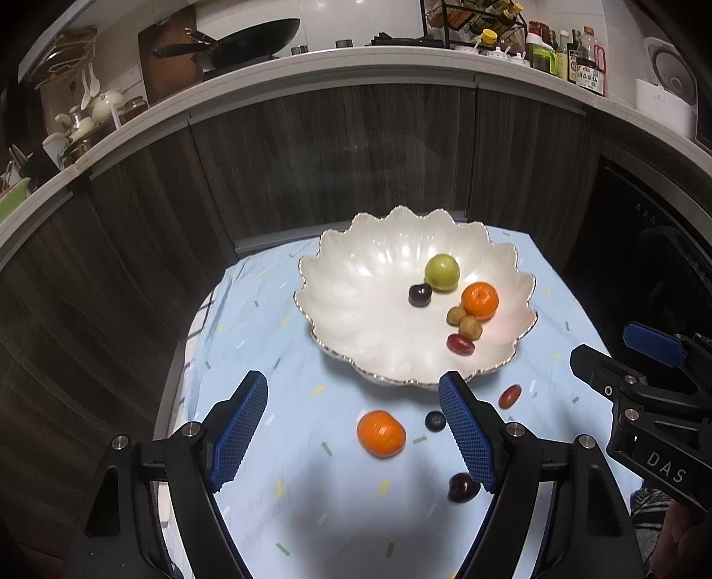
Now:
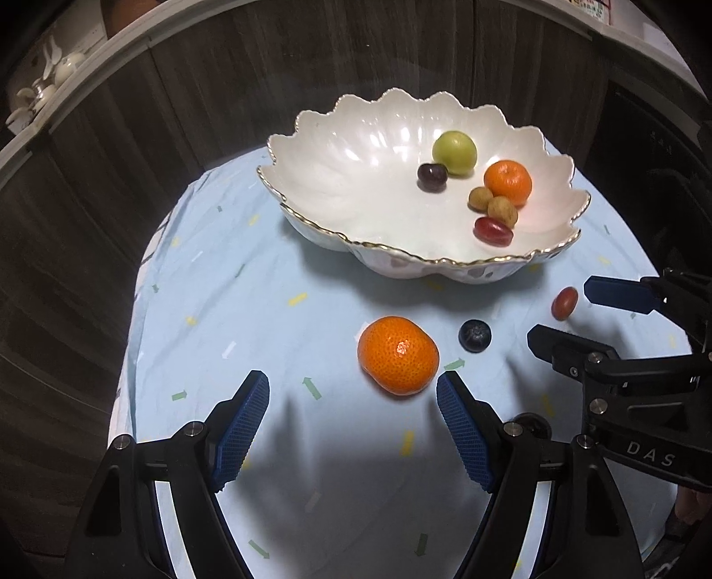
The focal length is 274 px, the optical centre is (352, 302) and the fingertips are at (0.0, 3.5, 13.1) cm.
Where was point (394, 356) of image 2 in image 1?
[377, 434]
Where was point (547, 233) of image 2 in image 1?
[498, 348]
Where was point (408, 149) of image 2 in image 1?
[408, 264]
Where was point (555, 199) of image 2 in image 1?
[514, 315]
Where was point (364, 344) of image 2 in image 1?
[360, 426]
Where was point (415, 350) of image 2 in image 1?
[390, 432]
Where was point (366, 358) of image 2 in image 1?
[361, 433]
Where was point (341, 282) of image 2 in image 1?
[349, 380]
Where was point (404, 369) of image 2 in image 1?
[383, 442]
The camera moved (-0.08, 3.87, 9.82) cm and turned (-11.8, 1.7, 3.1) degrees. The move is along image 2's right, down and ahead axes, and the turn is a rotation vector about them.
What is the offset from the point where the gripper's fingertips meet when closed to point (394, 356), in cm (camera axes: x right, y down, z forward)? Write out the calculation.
Same point in image 1: (377, 434)
Lens distortion: too large to triangulate
Depth by eye ≈ 13.0 cm
Right of the camera = (x - centre x) * depth / focal length = (394 - 352) * 13.0 / 274 = 2.0 cm
Down from the camera = (y - centre y) * depth / focal length = (356 - 302) * 13.0 / 274 = 2.6 cm
Offset = (right, down, depth) - fingertips = (2.0, 2.6, 13.0) - (0.0, 3.5, 13.1) = (2.0, -0.9, -0.1) cm
If I closed now, would that point be between the fingertips? maybe
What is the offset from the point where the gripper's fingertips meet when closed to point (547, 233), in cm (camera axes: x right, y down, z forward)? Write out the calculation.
Same point in image 1: (498, 348)
Lens distortion: too large to triangulate
Depth by eye ≈ 16.5 cm
Right of the camera ≈ 14.8 cm
Down from the camera ≈ -5.3 cm
Offset = (right, down, depth) - fingertips = (14.8, -5.3, 16.5) - (0.0, 3.5, 13.1) = (14.8, -8.8, 3.4) cm
If I closed now, would that point be between the fingertips? no
